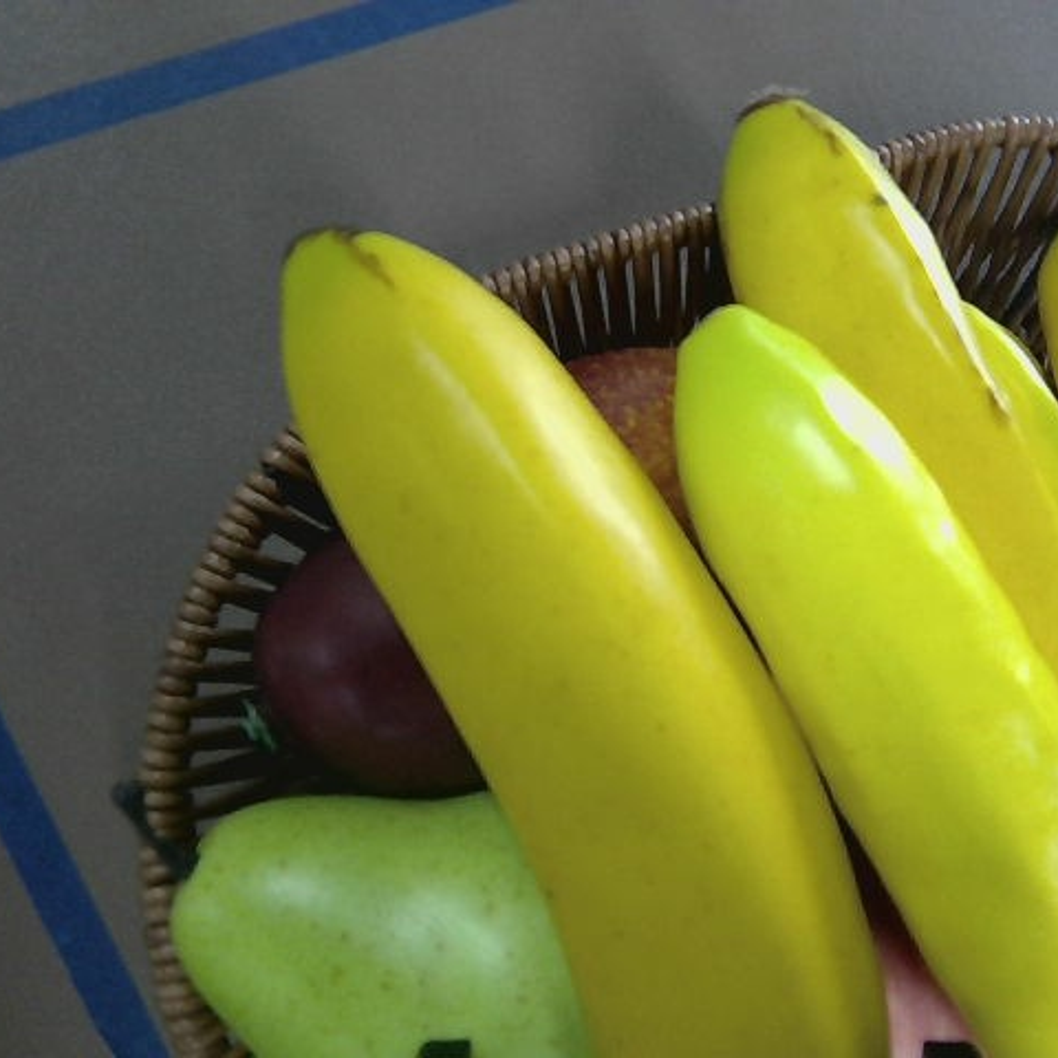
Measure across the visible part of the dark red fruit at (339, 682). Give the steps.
True span ≈ 4.1 cm
Edges: (284, 585), (404, 796)
Span in pixels = √((404 - 284)² + (796 - 585)²) = 243 px
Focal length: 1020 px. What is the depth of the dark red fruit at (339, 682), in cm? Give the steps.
Depth = focal length × true span / span in pixels = 1020 × 4.1 / 243 = 17.2 cm
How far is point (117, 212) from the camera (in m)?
0.22
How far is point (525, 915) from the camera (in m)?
0.16
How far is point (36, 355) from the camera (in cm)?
21.2
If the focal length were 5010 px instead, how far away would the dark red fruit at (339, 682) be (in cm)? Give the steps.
Depth = focal length × true span / span in pixels = 5010 × 4.1 / 243 = 84.5 cm
